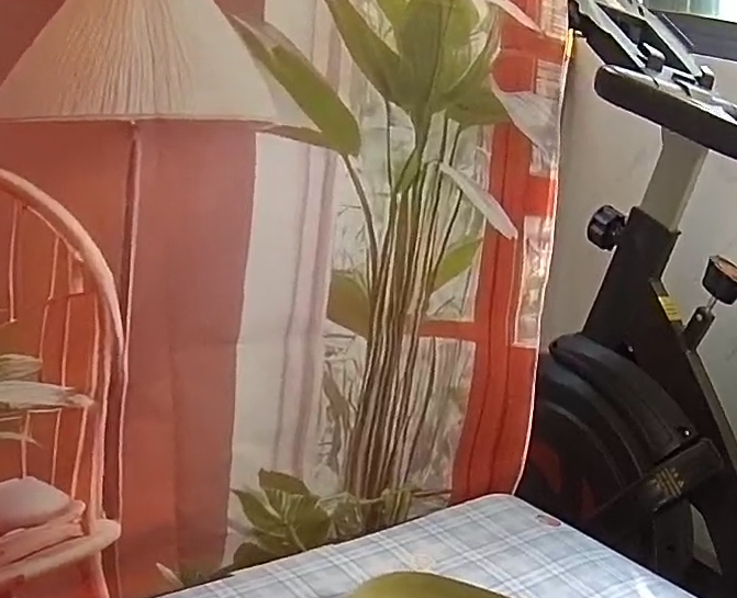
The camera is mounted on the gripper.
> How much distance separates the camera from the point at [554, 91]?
Looks like 34.6 inches.
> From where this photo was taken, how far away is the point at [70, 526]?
Depth: 25.9 inches.
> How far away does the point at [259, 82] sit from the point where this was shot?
Looks like 25.8 inches.
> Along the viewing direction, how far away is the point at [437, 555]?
It's about 25.7 inches away.
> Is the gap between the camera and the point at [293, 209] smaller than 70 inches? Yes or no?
yes
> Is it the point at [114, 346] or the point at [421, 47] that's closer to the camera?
The closer one is the point at [114, 346].
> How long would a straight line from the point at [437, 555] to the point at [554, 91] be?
20.3 inches
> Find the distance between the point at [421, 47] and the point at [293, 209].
Just about 8.0 inches.
